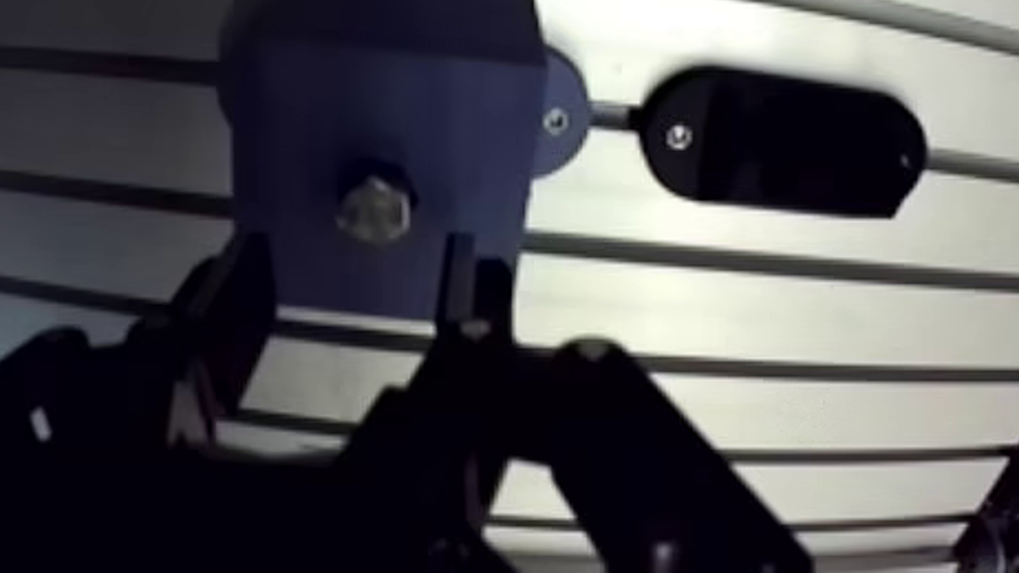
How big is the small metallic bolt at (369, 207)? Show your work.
Real size ≈ 1.7 cm
Endpoints: (344, 195), (409, 228)
Size in the image = √((409 - 344)² + (228 - 195)²) = 73 px
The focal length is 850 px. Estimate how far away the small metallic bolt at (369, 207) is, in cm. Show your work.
Distance = focal length × real size / size in the image = 850 × 1.7 / 73 = 19.8 cm
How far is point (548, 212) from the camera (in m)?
0.289
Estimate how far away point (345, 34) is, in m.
0.197
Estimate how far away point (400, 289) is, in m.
0.218
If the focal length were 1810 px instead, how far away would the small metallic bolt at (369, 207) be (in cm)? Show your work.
Distance = focal length × real size / size in the image = 1810 × 1.7 / 73 = 42.2 cm
